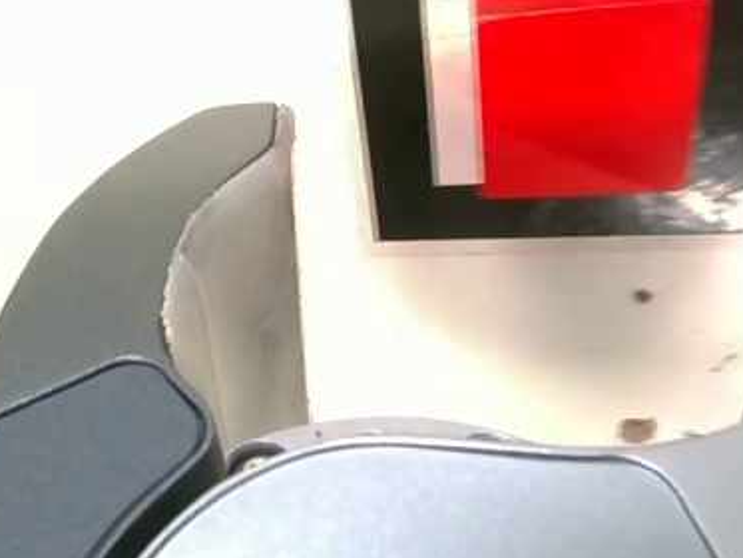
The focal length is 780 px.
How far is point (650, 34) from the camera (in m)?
0.140
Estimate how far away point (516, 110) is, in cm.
15.3
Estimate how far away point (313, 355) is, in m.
0.255
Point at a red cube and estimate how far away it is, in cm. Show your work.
Position in the image: (590, 32)
Opposite edges: (477, 72), (704, 64)
Apparent size = sqrt((704 - 477)**2 + (72 - 64)**2) = 227 px
True size ~ 4.0 cm
Distance from the camera = focal length * true size / apparent size = 780 * 4.0 / 227 = 13.7 cm
